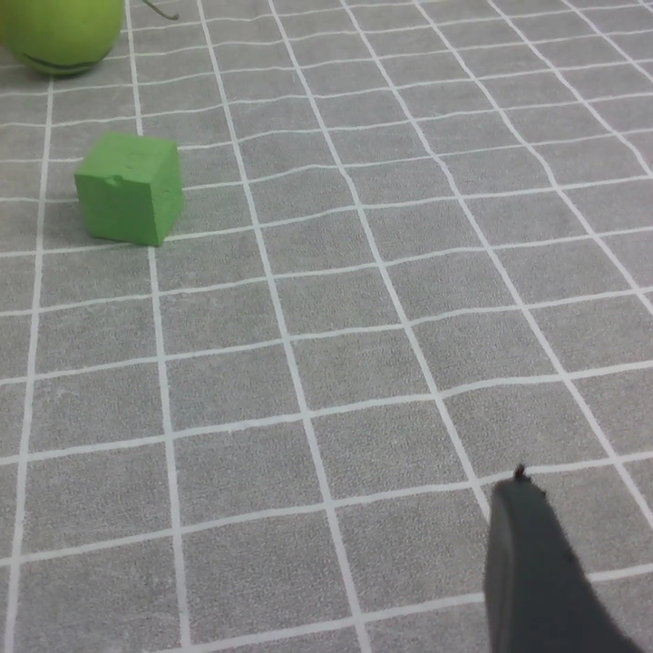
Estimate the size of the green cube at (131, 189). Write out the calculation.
Physical size: about 4.7 cm
Opposite edges: (75, 181), (181, 196)
Size in pixels = sqrt((181 - 75)^2 + (196 - 181)^2) = 107 px
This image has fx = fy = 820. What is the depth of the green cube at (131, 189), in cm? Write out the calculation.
Distance = focal length * physical size / size in pixels = 820 * 4.7 / 107 = 36.0 cm
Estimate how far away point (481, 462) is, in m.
0.27
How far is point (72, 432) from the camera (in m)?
0.29
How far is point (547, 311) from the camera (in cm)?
32.3
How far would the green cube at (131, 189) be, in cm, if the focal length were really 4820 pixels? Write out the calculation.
Distance = focal length * physical size / size in pixels = 4820 * 4.7 / 107 = 211.7 cm
